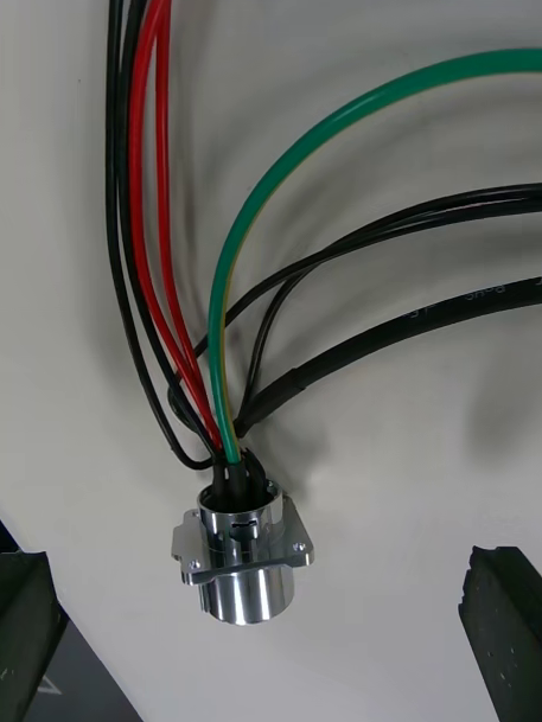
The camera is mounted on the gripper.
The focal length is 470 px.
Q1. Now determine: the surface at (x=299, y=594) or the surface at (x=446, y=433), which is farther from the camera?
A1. The surface at (x=299, y=594)

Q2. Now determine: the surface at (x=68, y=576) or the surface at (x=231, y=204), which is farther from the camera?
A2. The surface at (x=68, y=576)

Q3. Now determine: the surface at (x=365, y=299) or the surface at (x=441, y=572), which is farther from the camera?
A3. The surface at (x=441, y=572)

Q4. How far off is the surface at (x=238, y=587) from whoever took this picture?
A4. Roughly 107 mm

